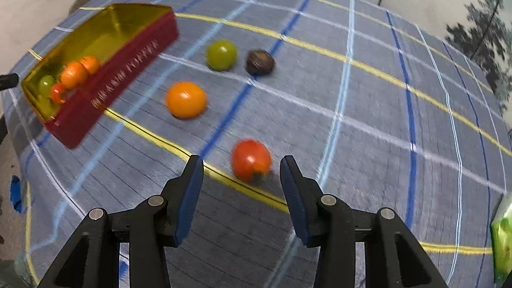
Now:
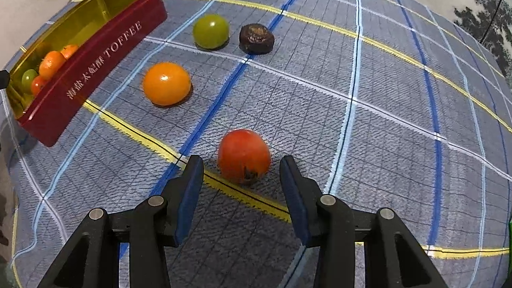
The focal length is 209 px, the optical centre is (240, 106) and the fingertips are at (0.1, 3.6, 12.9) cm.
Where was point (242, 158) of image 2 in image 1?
[250, 160]
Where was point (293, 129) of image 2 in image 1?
[288, 140]
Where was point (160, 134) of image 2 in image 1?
[180, 141]
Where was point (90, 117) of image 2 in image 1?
[113, 125]
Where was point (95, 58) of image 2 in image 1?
[117, 72]
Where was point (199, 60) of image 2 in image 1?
[210, 80]
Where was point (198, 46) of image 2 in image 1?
[210, 67]
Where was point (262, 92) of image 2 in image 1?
[264, 109]
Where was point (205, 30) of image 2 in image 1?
[216, 53]
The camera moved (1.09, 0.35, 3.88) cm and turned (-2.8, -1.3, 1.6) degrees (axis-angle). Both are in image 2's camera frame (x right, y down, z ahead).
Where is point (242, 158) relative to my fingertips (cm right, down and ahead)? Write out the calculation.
Match in image 1: (250, 160)
Lens distortion: small
Corrected for the turn = (250, 160) rotated by (2.8, 1.3, -1.6) degrees = (256, 149)
Shift in x = 256 − 242 = 14 px
Pixels from centre = 256 − 240 = 16 px
Depth = (focal length × move right − pixels from centre × move ahead) / shift = (209 × 1.09 − 16 × 3.88) / 14 = (227.81 − 62.08) / 14 = 165.73 / 14 = 11.8 cm
Right of the camera = (x − centre x) × depth / focal length = (242 − 240) × 11.8 / 209 = 0.1 cm
Down from the camera = (y − centre y) × depth / focal length = (158 − 106) × 11.8 / 209 = 2.9 cm
Offset = (right, down, depth) − fingertips = (0.1, 2.9, 11.8) − (0.1, 3.6, 12.9) = (0.0, -0.7, -1.1) cm
Is that point where the fingertips would close? yes
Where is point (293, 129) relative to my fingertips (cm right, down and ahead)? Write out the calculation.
Match in image 1: (288, 140)
Lens distortion: small
Corrected for the turn = (288, 140) rotated by (2.8, 1.3, -1.6) degrees = (293, 128)
Shift in y = 128 − 129 = -1 px, too small to triangulate
Depth by eye ≈ 15.1 cm
Right of the camera = (x − centre x) × depth / focal length = (293 − 240) × 15.1 / 209 = 3.8 cm
Down from the camera = (y − centre y) × depth / focal length = (129 − 106) × 15.1 / 209 = 1.7 cm
Offset = (right, down, depth) − fingertips = (3.8, 1.7, 15.1) − (0.1, 3.6, 12.9) = (3.7, -1.9, 2.2) cm
Is that point where the fingertips would close? no
